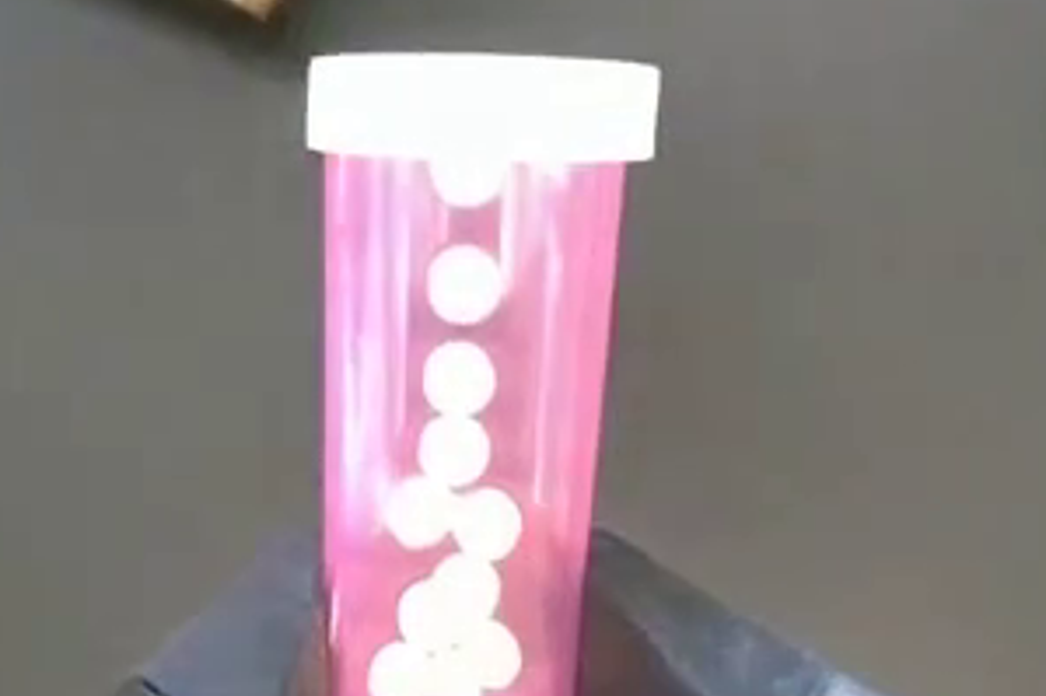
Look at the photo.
how long is the thing, the white cap at (557, 110)
[1] 2.0 inches
[2] 3.8 inches
[3] 1.0 inches
=> [3] 1.0 inches
